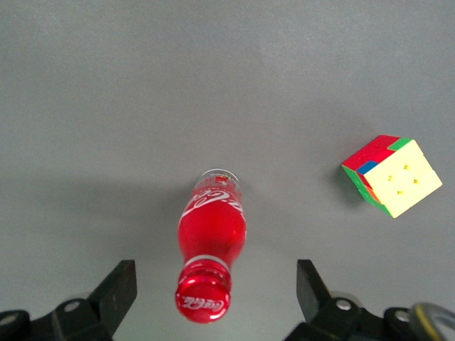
**Question:** Which direction, right or left as seen by the camera, moves the coke bottle near <212, 229> horizontally farther from the puzzle cube near <391, 175>?
**Answer:** left

**Question:** If the puzzle cube near <391, 175> were turned to face away from the coke bottle near <212, 229>, which way would it face in the image, right or left?
**Answer:** right

**Question:** Once the picture is rotated 180 degrees, which would have the smaller top-origin y pixel value, the puzzle cube near <391, 175> or the coke bottle near <212, 229>?
**Answer:** the coke bottle

**Question:** If pixel size alone were used to judge real size, would that method underestimate or overestimate the coke bottle near <212, 229> relative to the puzzle cube near <391, 175>?
**Answer:** overestimate

